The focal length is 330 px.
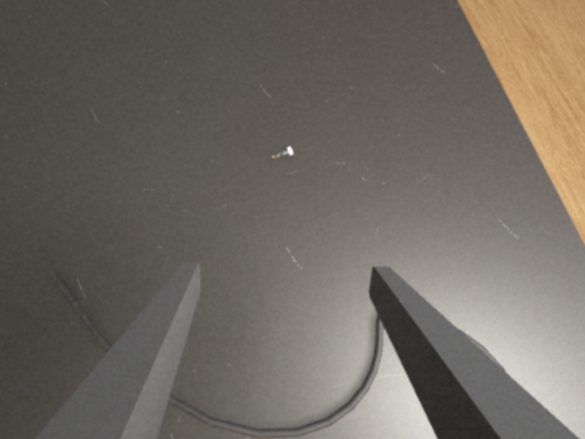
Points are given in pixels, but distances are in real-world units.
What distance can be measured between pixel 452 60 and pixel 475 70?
0.075ft

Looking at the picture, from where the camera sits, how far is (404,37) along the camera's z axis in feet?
1.156

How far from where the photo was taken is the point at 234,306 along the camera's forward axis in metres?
0.246

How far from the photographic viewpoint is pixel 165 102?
1.033 ft

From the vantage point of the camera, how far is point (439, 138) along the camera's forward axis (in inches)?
12.08

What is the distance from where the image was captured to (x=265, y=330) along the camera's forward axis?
0.789 feet

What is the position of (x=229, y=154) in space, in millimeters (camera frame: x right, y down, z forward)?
(-58, -58, 295)

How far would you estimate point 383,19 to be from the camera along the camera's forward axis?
0.362 m

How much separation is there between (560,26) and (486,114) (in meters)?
1.336

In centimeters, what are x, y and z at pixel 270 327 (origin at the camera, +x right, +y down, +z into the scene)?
(-1.7, 7.9, 24.1)

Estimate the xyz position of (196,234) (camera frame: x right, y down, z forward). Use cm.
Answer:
(-8.0, 1.2, 26.6)

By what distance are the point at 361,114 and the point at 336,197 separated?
3.46 inches

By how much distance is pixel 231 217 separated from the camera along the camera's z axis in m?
0.272

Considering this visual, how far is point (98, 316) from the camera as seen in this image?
0.238 meters

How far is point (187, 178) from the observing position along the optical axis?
0.933 feet
